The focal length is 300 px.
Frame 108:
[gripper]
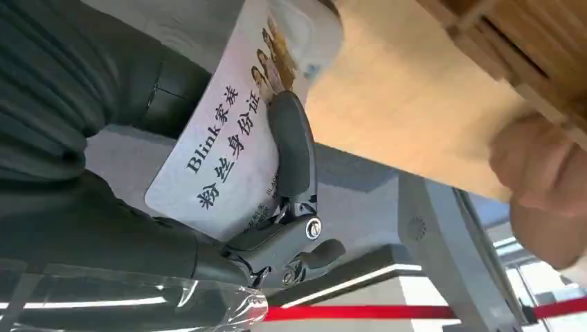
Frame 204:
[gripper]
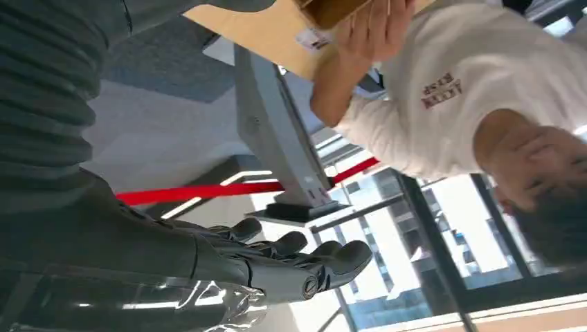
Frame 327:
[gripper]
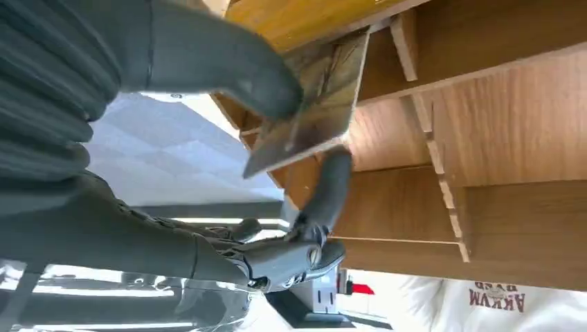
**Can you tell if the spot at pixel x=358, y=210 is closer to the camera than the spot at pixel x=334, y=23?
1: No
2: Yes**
1

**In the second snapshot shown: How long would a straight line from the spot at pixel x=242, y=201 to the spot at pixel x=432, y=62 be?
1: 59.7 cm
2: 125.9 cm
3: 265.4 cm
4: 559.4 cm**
3

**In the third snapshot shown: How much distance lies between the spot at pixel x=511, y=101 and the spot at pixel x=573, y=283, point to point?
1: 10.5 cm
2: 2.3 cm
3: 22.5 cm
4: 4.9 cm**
1

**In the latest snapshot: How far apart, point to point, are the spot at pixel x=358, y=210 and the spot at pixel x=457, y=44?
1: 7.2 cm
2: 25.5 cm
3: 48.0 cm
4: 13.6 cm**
4

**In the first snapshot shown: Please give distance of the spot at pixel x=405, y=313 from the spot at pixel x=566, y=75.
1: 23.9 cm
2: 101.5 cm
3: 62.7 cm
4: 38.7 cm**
2

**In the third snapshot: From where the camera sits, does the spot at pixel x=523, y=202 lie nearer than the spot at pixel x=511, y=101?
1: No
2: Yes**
1

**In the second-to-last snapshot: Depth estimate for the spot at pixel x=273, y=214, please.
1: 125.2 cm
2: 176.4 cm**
1

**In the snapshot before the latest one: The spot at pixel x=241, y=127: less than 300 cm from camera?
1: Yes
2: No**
1

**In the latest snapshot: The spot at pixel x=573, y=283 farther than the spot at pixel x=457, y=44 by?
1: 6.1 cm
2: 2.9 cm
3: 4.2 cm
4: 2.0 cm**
3

